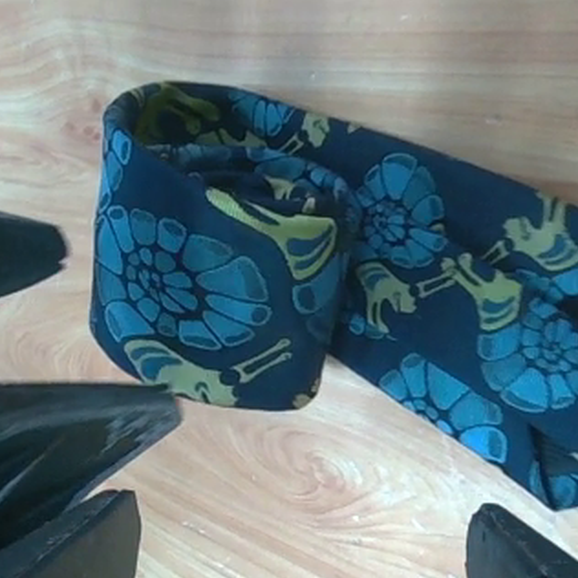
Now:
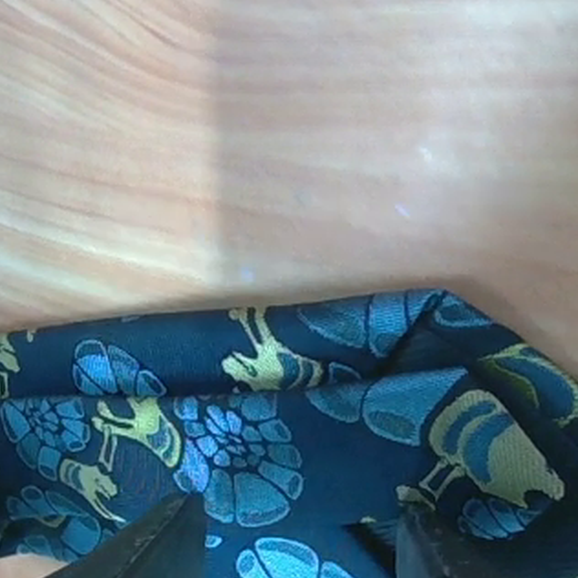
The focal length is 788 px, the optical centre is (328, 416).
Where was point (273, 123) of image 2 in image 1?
out of view
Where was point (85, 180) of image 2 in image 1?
[225, 34]
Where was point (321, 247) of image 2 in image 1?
[356, 48]
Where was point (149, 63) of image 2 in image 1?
out of view
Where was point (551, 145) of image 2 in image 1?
out of view
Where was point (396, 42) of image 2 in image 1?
out of view
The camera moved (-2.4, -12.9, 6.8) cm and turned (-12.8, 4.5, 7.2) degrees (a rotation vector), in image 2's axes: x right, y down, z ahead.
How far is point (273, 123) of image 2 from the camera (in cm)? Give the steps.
Same point in image 1: out of view, so can't triangulate
Depth: about 12.7 cm
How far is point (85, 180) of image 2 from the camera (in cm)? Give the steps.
Same point in image 1: (225, 34)
Lens distortion: small
Corrected for the turn = (225, 34) rotated by (12.8, -4.5, -7.2) degrees = (73, -200)
Disparity in y = -200 - 180 = -380 px
Pixels from centre = -200 - 416 = -616 px
Depth = (focal length * move down - pixels from centre * move ahead) / disparity = (788 * (-12.9) - (-616) * 6.8) / (-380) = (-10165.2 - (-4188.8)) / (-380) = -5976.4 / (-380) = 15.7 cm
